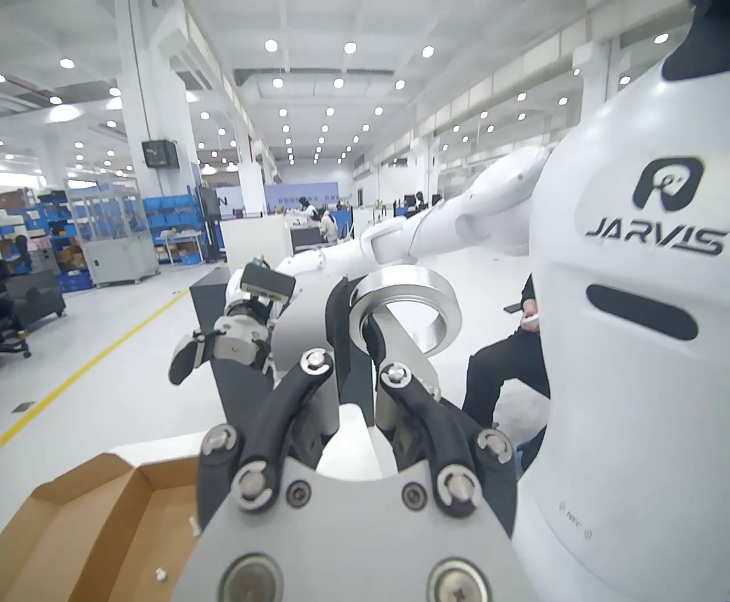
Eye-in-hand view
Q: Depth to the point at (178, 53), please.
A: About 4.78 metres.
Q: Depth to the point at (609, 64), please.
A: About 4.17 metres.
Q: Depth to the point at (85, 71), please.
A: About 4.65 metres.
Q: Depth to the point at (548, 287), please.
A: About 0.24 metres.
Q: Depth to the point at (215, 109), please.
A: About 6.58 metres.
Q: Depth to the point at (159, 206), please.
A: About 5.21 metres.
